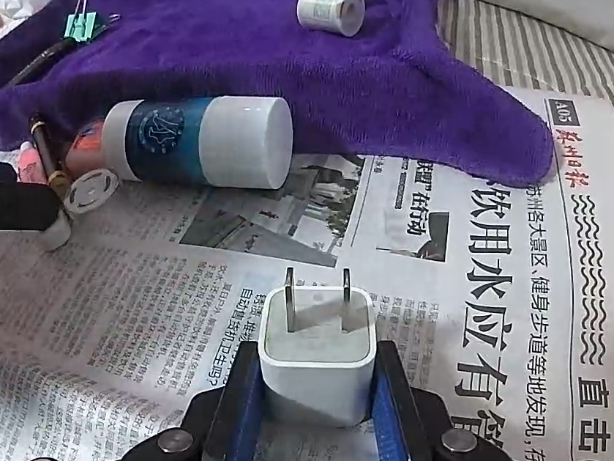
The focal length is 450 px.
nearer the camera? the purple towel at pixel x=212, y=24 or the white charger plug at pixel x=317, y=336 The white charger plug, by the look of it.
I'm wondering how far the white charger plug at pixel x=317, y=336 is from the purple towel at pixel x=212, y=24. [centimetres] About 26.4 cm apart.
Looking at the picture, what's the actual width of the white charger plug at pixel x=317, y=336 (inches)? About 1.0 in, judging by the image.
